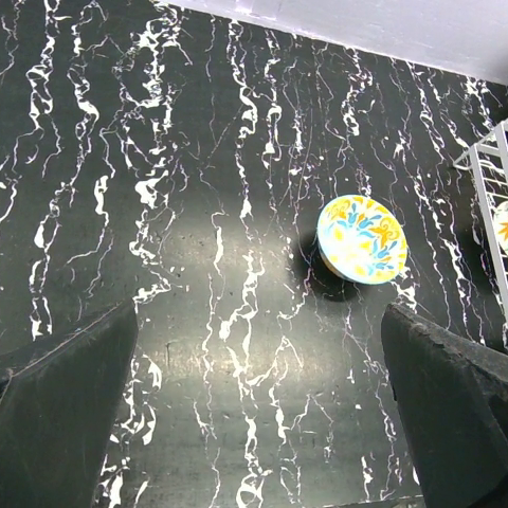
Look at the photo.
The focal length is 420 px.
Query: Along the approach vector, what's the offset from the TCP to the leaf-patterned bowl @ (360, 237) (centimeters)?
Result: I'd say 29.7 cm.
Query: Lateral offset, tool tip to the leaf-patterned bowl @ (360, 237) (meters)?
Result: Roughly 0.130 m to the right for the leaf-patterned bowl @ (360, 237).
